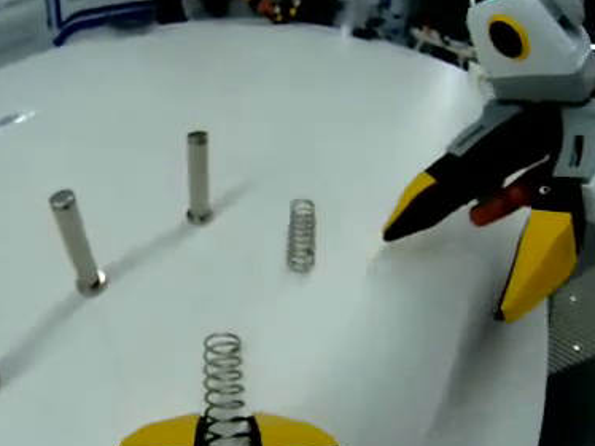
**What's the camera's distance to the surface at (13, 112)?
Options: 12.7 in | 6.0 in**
12.7 in

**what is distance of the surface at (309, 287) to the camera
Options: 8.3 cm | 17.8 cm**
17.8 cm

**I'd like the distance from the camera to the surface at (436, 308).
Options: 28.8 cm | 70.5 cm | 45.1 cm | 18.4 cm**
18.4 cm

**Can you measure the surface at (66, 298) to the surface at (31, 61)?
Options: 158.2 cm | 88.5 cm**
88.5 cm

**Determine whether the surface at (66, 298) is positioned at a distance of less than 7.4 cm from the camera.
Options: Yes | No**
No

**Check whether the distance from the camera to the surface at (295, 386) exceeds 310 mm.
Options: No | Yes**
No

